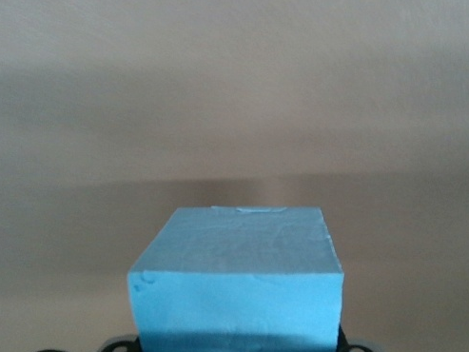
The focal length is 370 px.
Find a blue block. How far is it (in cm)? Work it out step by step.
Pixel: (235, 287)
Opposite edges: (133, 312), (340, 312)
Size in pixels = 340 - 133 = 207 px
Physical size ~ 6.2 cm
Distance = focal length * physical size / size in pixels = 370 * 6.2 / 207 = 11.1 cm
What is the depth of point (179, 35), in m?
0.192
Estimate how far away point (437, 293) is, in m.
0.259
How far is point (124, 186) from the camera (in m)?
0.223
